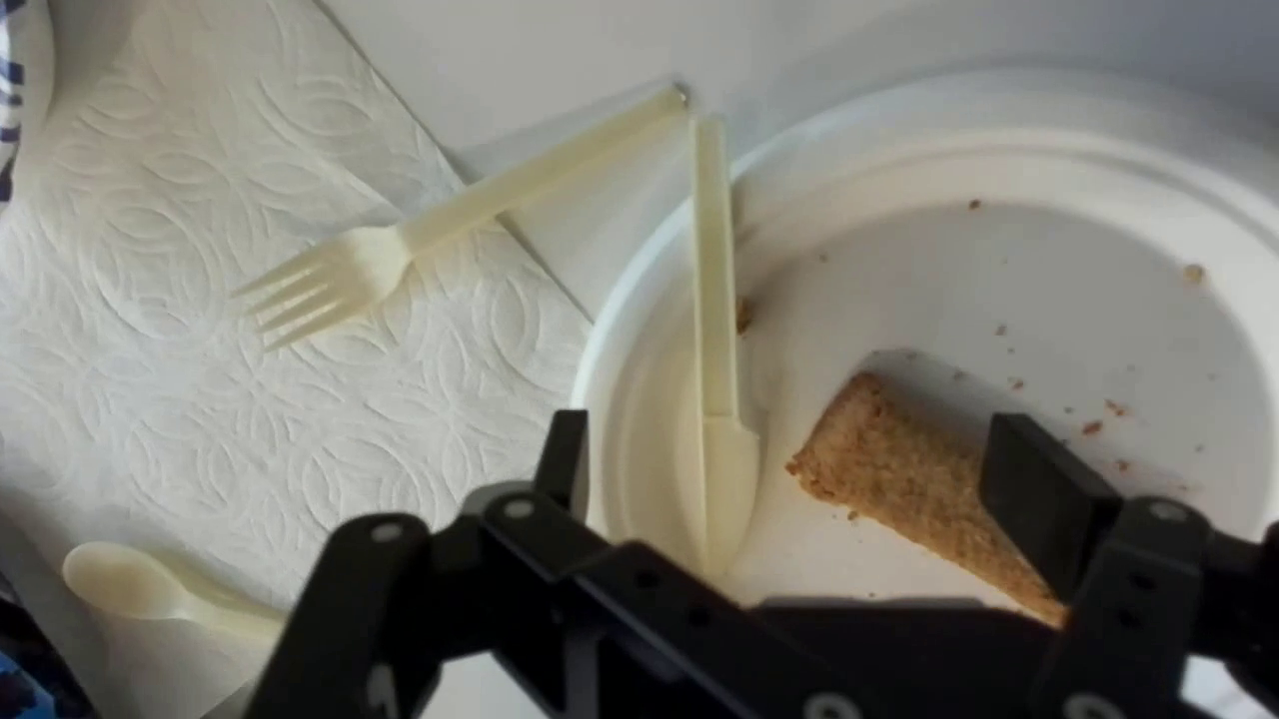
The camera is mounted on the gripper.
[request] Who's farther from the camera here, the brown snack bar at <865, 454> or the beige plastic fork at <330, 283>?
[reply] The beige plastic fork.
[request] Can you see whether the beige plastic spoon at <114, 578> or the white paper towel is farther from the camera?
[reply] The beige plastic spoon.
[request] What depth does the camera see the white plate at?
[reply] 18.5 centimetres.
